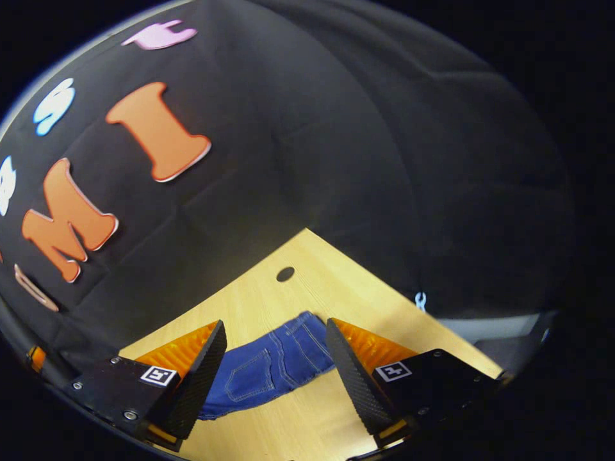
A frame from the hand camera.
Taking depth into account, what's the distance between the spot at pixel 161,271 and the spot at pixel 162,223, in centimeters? 16 centimeters
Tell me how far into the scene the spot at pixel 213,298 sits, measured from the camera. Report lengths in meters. 0.53 meters
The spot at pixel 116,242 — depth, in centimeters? 35 centimeters
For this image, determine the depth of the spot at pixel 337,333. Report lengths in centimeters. 12 centimeters
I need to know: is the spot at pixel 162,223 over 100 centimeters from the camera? nope
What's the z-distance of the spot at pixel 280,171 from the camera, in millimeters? 477 millimeters
